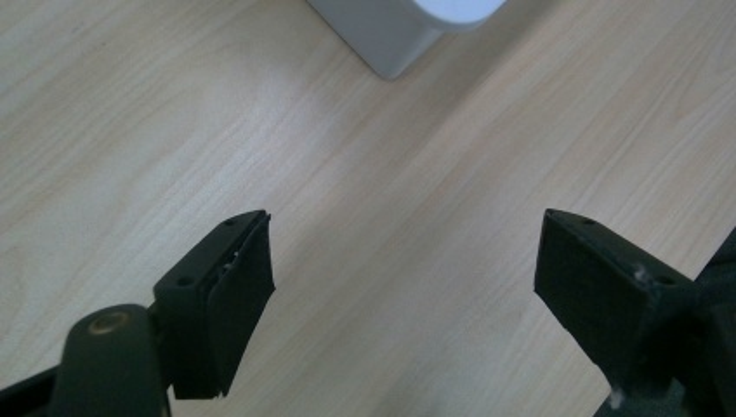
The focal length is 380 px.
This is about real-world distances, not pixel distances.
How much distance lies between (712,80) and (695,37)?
1.05 inches

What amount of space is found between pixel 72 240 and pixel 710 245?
0.322 meters

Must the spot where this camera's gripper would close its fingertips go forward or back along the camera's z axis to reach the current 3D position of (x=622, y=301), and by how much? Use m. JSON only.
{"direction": "back", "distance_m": 0.044}

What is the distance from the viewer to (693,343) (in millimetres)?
63

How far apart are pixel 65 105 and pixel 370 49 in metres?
0.127

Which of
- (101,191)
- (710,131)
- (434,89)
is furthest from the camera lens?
(710,131)

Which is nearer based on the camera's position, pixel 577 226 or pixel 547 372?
pixel 577 226

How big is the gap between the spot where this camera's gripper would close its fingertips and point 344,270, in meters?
0.067

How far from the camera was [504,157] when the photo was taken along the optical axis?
18.8 cm

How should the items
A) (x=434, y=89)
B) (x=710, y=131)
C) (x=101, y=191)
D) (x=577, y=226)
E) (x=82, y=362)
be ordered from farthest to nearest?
1. (x=710, y=131)
2. (x=434, y=89)
3. (x=101, y=191)
4. (x=577, y=226)
5. (x=82, y=362)

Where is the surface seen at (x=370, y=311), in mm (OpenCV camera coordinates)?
(2, 48, 174)

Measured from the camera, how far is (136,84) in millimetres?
157

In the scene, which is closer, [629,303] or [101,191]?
[629,303]

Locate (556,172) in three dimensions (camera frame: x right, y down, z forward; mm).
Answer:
(98, -18, 194)

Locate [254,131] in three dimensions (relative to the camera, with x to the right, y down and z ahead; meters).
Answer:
(-0.049, -0.034, 0.166)

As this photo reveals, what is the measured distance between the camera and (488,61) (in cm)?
18.7

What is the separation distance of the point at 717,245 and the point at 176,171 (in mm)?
289

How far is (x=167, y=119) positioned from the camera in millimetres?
159

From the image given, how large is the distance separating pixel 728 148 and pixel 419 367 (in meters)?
0.218

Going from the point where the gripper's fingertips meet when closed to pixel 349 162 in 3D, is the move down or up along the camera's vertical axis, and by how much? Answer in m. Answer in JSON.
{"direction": "up", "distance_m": 0.028}

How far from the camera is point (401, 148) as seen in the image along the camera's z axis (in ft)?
0.584

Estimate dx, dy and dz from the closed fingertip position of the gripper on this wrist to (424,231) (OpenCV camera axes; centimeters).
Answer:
(1.7, 0.5, 6.7)

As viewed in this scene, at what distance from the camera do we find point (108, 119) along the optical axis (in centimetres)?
15.4

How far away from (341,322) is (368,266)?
2.8 centimetres

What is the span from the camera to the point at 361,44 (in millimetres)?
162

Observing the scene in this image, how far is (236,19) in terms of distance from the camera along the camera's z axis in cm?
16.5

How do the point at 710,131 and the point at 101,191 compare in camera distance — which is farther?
the point at 710,131
